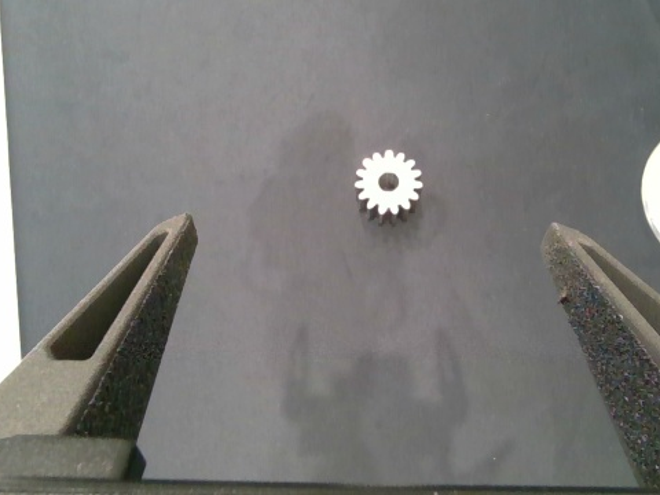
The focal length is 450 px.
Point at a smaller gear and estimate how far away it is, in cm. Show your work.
Location: (389, 184)
Endpoints: (383, 155), (395, 217)
Span in pixels = √((395 − 383)² + (217 − 155)²) = 63 px
Real span ≈ 4.9 cm
Distance = focal length × real span ÷ span in pixels = 450 × 4.9 ÷ 63 = 35.0 cm
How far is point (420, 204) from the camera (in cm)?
36.5
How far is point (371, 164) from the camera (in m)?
0.342
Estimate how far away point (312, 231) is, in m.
0.367
